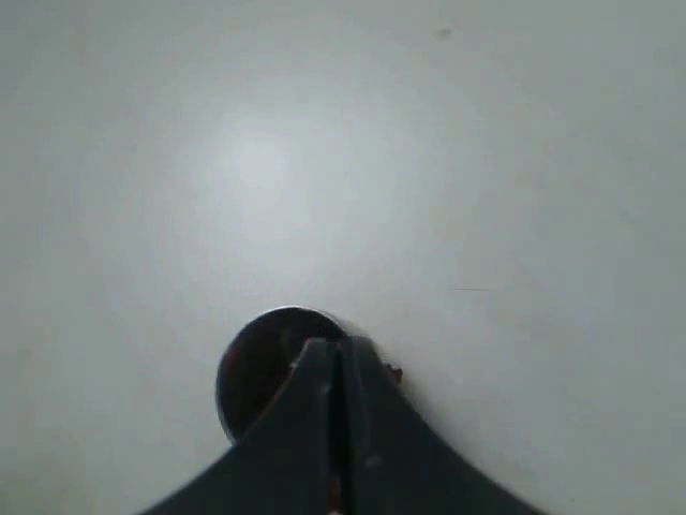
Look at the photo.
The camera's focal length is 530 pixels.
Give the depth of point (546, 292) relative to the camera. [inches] 10.9
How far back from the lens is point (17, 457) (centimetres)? 32.8
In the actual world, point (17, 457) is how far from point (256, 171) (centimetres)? 23.1
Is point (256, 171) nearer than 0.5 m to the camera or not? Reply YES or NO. YES
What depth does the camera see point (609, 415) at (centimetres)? 25.1
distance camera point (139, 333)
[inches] 13.2
